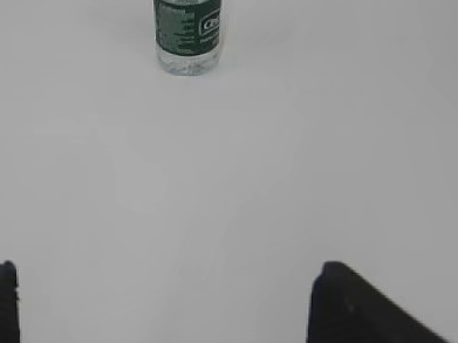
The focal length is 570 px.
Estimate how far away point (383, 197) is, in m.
0.434
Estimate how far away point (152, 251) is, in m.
0.412
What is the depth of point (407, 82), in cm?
51.1
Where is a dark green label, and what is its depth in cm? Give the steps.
Location: (188, 29)
Endpoints: (156, 25), (219, 20)
Apparent span = √((219 - 156)² + (25 - 20)²) = 63 px
Physical span ≈ 5.5 cm
Distance from the camera = focal length · physical span / apparent span = 570 · 5.5 / 63 = 49.8 cm
